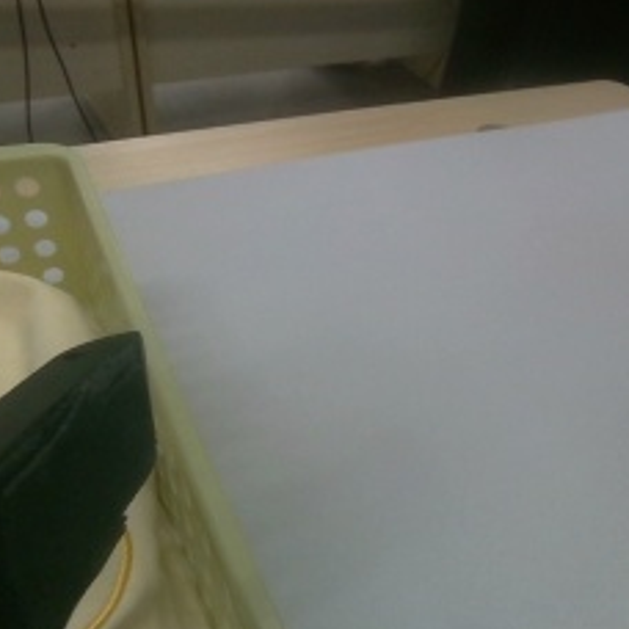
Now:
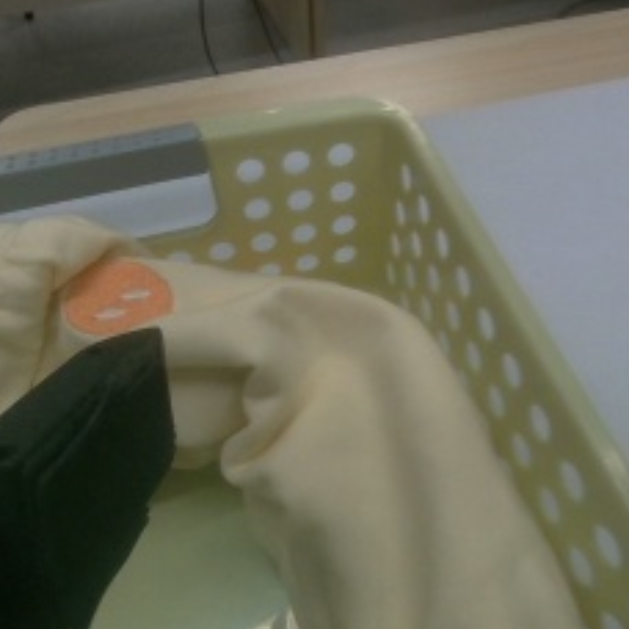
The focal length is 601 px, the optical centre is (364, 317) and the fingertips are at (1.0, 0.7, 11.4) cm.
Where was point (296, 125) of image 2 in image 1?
out of view
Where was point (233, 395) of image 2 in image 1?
out of view
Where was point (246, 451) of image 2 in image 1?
out of view
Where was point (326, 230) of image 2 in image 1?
[30, 252]
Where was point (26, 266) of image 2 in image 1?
out of view
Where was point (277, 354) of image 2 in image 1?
out of view
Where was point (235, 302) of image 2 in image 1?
out of view
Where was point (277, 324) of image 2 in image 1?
out of view
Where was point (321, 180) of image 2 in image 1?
[13, 208]
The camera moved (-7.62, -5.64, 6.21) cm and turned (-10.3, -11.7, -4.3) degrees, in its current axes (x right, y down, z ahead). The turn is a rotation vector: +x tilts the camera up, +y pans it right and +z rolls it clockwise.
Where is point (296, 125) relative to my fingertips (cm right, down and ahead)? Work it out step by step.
Match in image 1: out of view, so can't triangulate
Estimated depth: about 18.7 cm
Right of the camera = (x - centre x) * depth / focal length = (296 - 364) * 18.7 / 601 = -2.1 cm
Down from the camera = (y - centre y) * depth / focal length = (125 - 317) * 18.7 / 601 = -6.0 cm
Offset = (right, down, depth) - fingertips = (-2.1, -6.0, 18.7) - (1.0, 0.7, 11.4) = (-3.1, -6.7, 7.3) cm
Between the fingers? no
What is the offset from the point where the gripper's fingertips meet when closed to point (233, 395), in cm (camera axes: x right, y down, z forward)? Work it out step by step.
Match in image 1: out of view, so can't triangulate
Estimated depth: about 15.9 cm
Right of the camera = (x - centre x) * depth / focal length = (233 - 364) * 15.9 / 601 = -3.5 cm
Down from the camera = (y - centre y) * depth / focal length = (395 - 317) * 15.9 / 601 = 2.1 cm
Offset = (right, down, depth) - fingertips = (-3.5, 2.1, 15.9) - (1.0, 0.7, 11.4) = (-4.5, 1.4, 4.5) cm
Between the fingers? no
